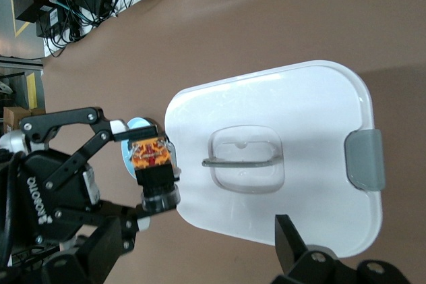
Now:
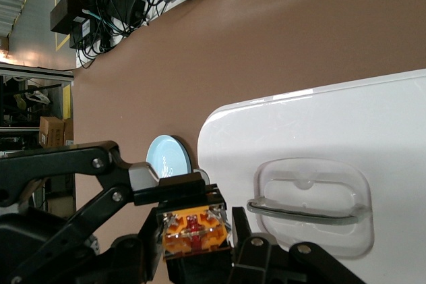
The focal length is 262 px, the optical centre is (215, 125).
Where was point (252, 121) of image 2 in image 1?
[205, 100]
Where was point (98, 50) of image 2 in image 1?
[67, 39]
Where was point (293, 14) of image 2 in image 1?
[241, 12]
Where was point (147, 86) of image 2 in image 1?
[118, 73]
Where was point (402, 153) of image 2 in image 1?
[299, 117]
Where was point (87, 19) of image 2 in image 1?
[54, 8]
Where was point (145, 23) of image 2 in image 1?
[114, 14]
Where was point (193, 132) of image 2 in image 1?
[161, 113]
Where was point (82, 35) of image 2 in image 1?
[50, 24]
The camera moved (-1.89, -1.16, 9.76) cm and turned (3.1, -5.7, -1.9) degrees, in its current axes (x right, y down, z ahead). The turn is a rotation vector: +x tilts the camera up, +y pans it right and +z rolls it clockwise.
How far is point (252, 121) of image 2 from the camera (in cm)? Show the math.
Match in image 1: (205, 100)
Lens distortion: small
Corrected for the turn = (205, 100) rotated by (-3.1, 5.7, 1.9) degrees = (232, 114)
Shift in x = 232 − 252 = -20 px
Pixels from centre = 232 − 215 = 17 px
Depth = (focal length × move right − pixels from centre × move ahead) / shift = (262 × (-1.89) − 17 × 9.76) / (-20) = (-495.18 − 165.92) / (-20) = -661.1 / (-20) = 33.1 cm
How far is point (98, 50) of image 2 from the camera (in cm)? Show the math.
Match in image 1: (67, 39)
Lens distortion: small
Corrected for the turn = (67, 39) rotated by (-3.1, 5.7, 1.9) degrees = (104, 54)
Shift in x = 104 − 98 = 6 px, too small to triangulate
Estimated depth ≈ 100.5 cm
